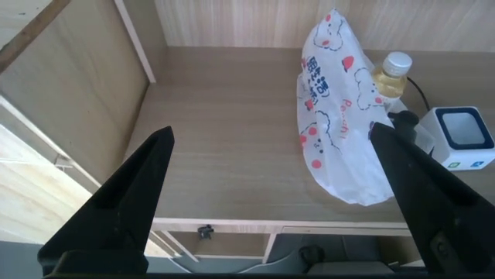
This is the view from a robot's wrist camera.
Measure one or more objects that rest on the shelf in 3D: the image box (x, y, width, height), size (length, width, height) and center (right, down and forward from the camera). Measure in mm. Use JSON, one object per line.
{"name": "white printed plastic bag", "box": [297, 9, 96, 196], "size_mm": [327, 106, 162], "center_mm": [148, -55, 463]}

